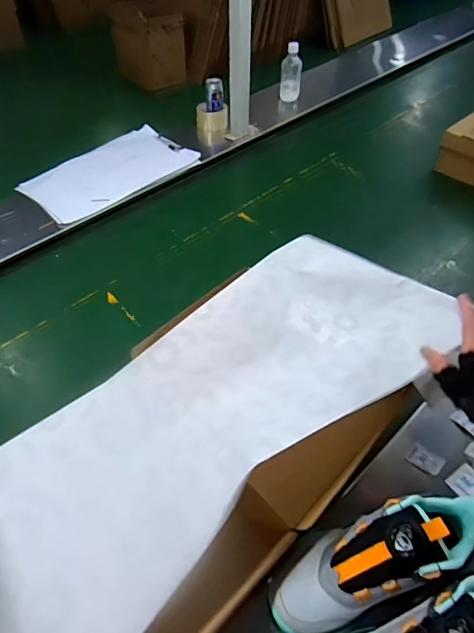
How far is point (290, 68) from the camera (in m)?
1.409
